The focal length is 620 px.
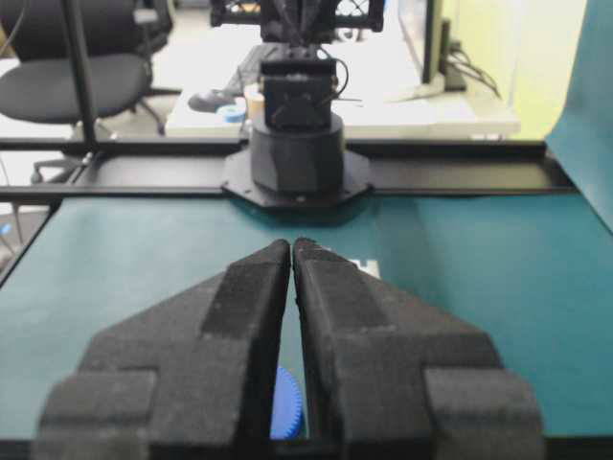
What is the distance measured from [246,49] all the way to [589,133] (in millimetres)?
932

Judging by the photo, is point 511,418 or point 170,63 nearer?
point 511,418

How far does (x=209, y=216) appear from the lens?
2.484 feet

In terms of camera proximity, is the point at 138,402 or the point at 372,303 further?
the point at 372,303

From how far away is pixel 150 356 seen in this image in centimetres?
8.3

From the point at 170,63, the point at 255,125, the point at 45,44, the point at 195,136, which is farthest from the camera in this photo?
the point at 170,63

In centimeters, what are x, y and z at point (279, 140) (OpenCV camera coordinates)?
(-2.7, -11.3, 71.5)

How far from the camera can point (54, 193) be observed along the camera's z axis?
798mm

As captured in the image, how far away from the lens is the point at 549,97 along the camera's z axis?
1.297 m

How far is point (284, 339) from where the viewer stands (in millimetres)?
550

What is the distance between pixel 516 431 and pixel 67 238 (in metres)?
0.700

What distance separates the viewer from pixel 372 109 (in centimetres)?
114.1

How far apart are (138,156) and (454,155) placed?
18.36 inches

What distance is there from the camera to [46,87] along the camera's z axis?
2.029 metres

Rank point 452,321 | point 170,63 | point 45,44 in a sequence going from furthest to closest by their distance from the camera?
point 170,63 → point 45,44 → point 452,321

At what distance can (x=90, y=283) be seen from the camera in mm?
633

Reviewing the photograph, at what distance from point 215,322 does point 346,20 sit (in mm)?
591

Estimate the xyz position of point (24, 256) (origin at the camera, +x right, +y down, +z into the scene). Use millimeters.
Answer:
(-304, 19, 680)

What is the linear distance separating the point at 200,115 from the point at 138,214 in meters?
0.409

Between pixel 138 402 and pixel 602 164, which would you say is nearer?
pixel 138 402

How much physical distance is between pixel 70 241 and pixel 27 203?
0.461ft

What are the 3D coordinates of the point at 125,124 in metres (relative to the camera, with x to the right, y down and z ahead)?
(-0.844, -0.547, 2.969)

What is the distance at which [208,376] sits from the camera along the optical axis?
0.265 feet
